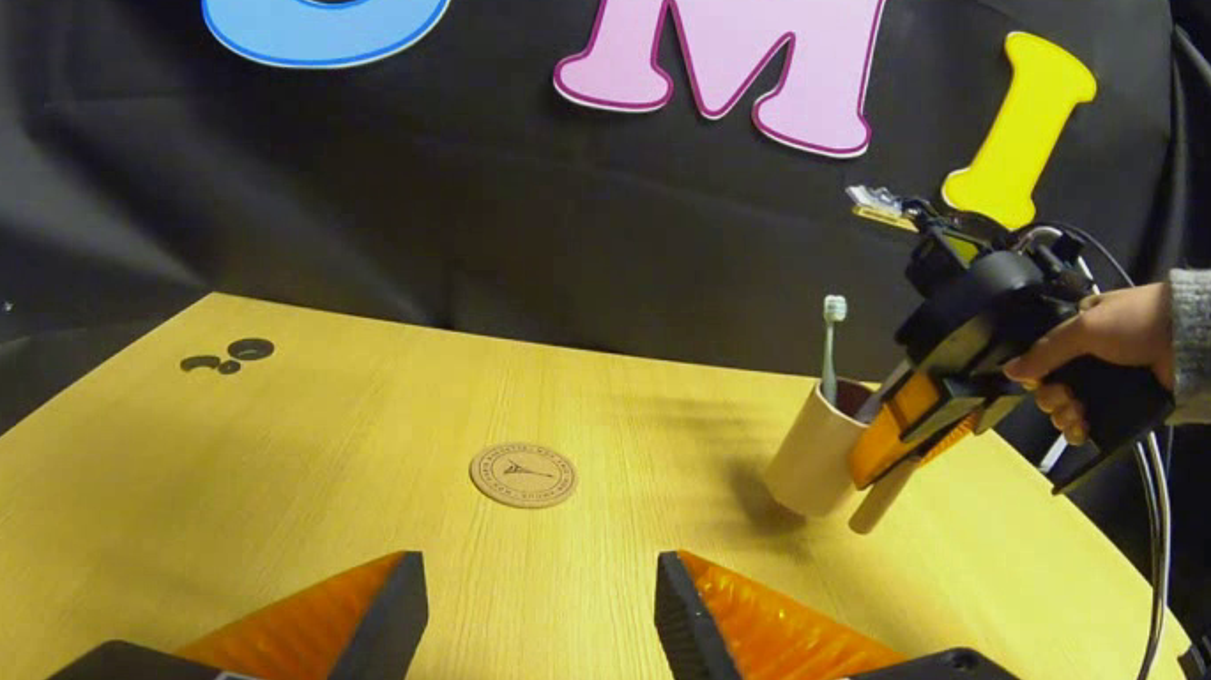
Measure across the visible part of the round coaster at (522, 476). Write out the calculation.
Physical span ≈ 9.2 cm
Opposite edges: (471, 476), (577, 476)
Apparent span = 577 − 471 = 106 px
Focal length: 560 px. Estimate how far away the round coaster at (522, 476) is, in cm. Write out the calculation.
Distance = focal length × physical span / apparent span = 560 × 9.2 / 106 = 48.6 cm
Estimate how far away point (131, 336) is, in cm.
62.0
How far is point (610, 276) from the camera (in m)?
0.66
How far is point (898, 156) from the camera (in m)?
0.55
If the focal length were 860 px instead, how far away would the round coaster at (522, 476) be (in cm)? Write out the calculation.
Distance = focal length × physical span / apparent span = 860 × 9.2 / 106 = 74.6 cm
